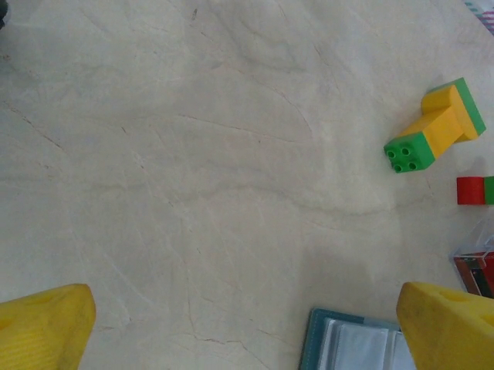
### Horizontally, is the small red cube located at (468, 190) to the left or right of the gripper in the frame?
Right

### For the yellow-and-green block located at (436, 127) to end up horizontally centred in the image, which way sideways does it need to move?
Left

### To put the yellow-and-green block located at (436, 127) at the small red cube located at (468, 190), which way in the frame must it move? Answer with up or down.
Down

